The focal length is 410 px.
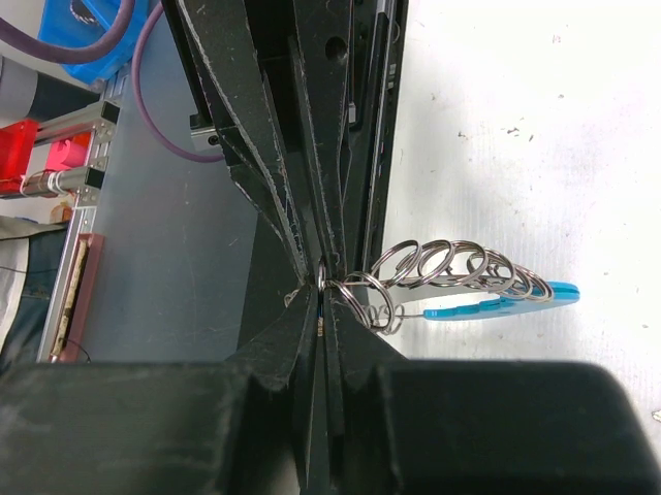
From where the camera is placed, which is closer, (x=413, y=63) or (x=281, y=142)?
(x=281, y=142)

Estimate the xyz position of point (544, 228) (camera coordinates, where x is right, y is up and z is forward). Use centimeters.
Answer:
(16.4, 1.3, 30.6)

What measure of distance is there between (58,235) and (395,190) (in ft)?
2.917

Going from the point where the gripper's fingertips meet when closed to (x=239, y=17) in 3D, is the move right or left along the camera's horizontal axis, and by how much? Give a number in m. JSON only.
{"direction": "left", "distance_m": 0.026}

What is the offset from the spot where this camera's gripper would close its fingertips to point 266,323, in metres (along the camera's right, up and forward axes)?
(-0.061, -0.062, 0.278)

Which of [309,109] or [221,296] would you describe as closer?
[309,109]

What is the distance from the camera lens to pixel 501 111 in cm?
34.4

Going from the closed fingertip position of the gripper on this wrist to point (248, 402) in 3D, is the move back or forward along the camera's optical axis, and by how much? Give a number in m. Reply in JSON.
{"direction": "back", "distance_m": 0.110}

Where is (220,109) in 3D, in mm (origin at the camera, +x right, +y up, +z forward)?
(-45, 57, 171)

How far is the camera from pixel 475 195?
341mm

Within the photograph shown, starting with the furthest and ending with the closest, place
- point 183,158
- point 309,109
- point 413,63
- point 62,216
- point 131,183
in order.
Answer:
point 62,216 → point 131,183 → point 183,158 → point 413,63 → point 309,109

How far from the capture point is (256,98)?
13.8 cm

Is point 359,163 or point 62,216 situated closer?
point 359,163

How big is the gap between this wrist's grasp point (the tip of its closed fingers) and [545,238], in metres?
0.229

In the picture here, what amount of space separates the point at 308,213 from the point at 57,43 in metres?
0.825

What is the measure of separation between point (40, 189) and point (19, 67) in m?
1.372

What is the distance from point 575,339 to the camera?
0.919ft

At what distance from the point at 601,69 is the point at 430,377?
1.223 ft

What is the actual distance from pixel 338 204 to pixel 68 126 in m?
0.804

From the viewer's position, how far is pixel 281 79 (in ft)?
0.478

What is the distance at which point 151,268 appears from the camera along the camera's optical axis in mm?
555

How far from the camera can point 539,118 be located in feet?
1.071

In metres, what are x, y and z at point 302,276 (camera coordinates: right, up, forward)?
(-0.010, -0.011, 0.151)

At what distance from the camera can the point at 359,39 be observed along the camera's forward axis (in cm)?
42.7

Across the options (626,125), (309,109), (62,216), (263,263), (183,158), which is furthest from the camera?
(62,216)

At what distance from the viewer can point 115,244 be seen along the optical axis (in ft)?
2.019

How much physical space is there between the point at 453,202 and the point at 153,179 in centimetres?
45.0
